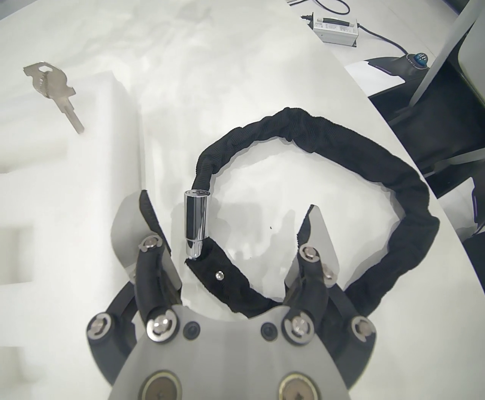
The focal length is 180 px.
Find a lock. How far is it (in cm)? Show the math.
Location: (196, 223)
Edge pixels: (185, 224), (205, 224)
Size in pixels = 205 - 185 = 20 px
Physical size ≈ 1.5 cm
Depth = focal length × physical size / size in pixels = 180 × 1.5 / 20 = 13.5 cm
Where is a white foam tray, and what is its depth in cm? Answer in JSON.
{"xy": [76, 182], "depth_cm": 13.7}
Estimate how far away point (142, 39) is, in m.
0.217
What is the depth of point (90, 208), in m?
0.132
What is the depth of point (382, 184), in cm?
17.5
